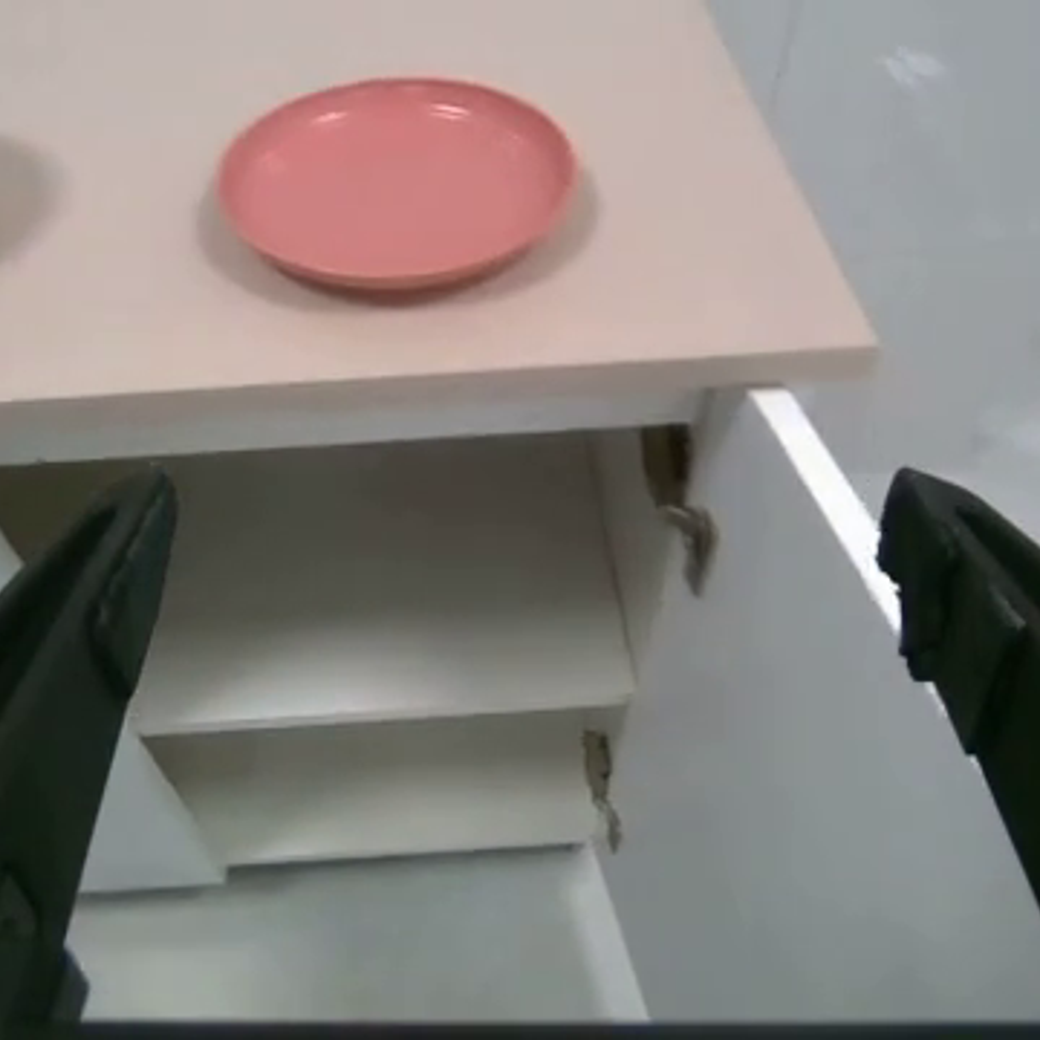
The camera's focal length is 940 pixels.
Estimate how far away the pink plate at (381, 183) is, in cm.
44.6
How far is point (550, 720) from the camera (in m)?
0.956
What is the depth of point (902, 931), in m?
0.361
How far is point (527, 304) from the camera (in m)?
0.406
